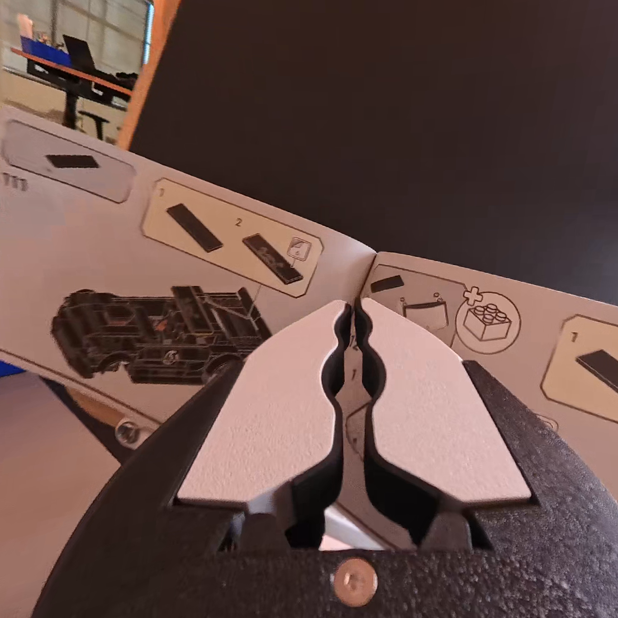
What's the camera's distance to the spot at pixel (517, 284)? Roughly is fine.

13 cm

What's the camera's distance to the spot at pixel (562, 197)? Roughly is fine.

17 cm

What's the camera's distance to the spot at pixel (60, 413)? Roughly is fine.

41 cm

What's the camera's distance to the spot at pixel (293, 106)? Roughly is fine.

20 cm

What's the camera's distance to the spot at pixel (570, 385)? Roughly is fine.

12 cm

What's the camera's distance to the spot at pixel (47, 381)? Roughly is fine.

45 cm

